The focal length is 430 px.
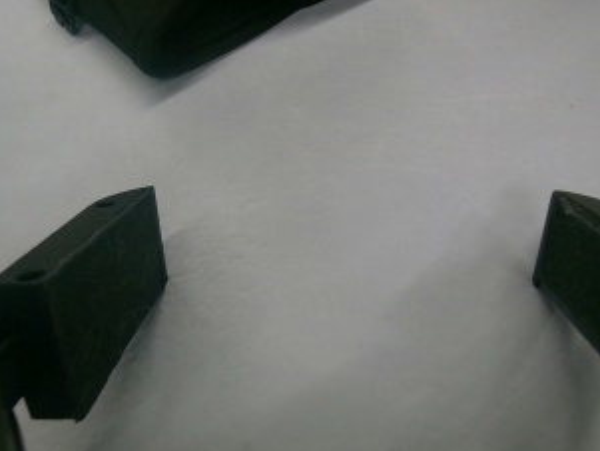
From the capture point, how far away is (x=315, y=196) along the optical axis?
11.1cm

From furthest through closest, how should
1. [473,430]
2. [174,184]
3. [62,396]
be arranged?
[174,184]
[473,430]
[62,396]

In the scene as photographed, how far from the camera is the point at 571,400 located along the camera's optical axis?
3.54 inches

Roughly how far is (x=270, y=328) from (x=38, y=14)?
0.401 feet

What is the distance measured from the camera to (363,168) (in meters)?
0.114

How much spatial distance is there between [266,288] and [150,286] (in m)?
0.025

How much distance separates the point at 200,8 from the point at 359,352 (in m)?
0.099

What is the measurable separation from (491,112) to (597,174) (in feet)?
0.107

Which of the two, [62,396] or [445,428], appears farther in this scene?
[445,428]

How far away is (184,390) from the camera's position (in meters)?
0.093

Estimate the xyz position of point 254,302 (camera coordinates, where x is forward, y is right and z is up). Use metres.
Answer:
(0.100, -0.010, -0.018)

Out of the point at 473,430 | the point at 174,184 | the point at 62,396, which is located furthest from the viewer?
the point at 174,184

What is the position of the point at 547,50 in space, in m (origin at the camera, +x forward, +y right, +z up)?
(0.129, 0.077, 0.054)

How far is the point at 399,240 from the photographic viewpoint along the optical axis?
105 mm

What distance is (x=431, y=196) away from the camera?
0.110m

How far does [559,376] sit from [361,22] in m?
0.113

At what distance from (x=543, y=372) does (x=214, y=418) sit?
72 millimetres

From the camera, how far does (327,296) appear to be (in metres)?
0.100

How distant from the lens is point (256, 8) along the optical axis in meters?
0.129

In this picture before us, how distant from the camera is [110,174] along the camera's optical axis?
114 mm

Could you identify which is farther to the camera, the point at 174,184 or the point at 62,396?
the point at 174,184

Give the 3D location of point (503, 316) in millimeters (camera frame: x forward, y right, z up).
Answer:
(97, 47, -21)

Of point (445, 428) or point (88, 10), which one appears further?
point (88, 10)
